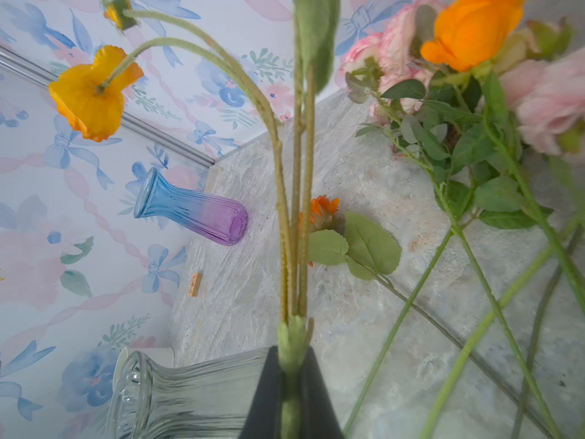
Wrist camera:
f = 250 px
The surface at (46, 30) and the surface at (271, 16): which one is nearer to the camera? Answer: The surface at (271, 16).
What's the distance from my viewpoint to the surface at (554, 355)? Answer: Around 7.7in.
Quick one: depth of the surface at (334, 356)? Answer: Around 13.2in.
What's the straight distance from the surface at (240, 160) over to the surface at (411, 169)? Answer: Around 20.8in.
I want the one farther from the camera, the surface at (240, 160) or the surface at (411, 169). Answer: The surface at (240, 160).
How far does the camera sit from the surface at (376, 48)? Answer: Around 12.0in.
Kindly provide the distance between the surface at (334, 356) and the surface at (554, 355). Answer: Around 8.6in.
